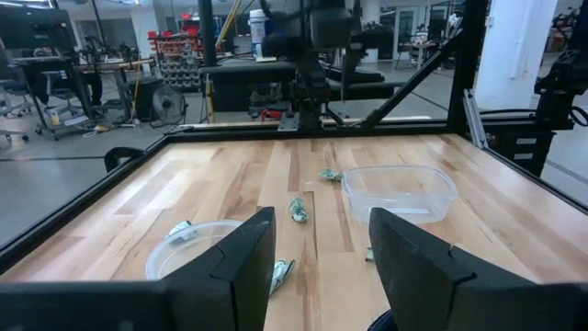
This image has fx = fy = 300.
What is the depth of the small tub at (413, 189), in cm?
42.3
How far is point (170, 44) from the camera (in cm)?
340.6
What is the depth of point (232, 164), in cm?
57.4
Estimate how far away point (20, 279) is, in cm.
32.8
